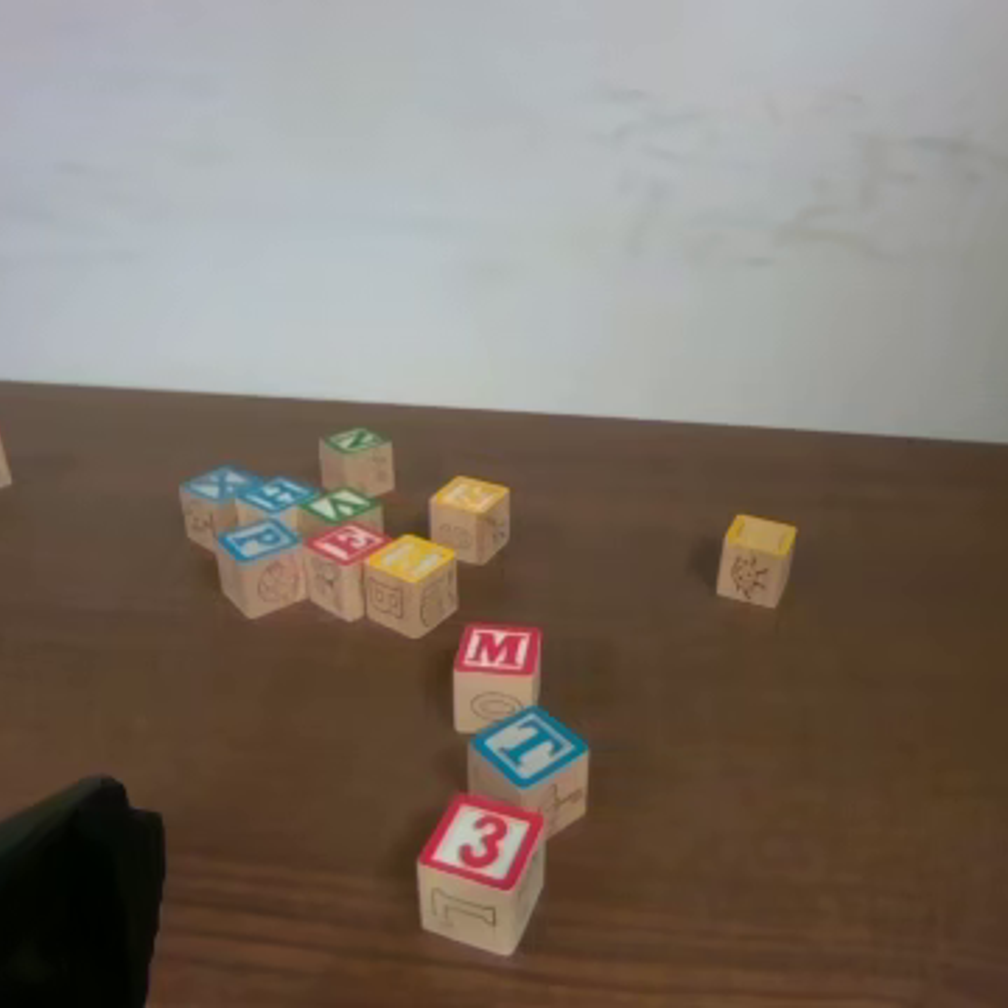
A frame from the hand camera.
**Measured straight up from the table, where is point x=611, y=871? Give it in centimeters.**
0.0 centimetres

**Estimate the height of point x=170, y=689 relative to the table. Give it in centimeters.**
0.0 centimetres

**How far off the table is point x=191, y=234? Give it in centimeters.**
10.8 centimetres

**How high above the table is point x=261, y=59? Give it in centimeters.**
21.4 centimetres

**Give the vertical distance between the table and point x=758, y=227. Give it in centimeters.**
13.4 centimetres

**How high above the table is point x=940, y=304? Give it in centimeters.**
9.2 centimetres

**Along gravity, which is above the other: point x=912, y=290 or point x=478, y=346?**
point x=912, y=290

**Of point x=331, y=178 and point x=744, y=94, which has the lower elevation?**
point x=331, y=178

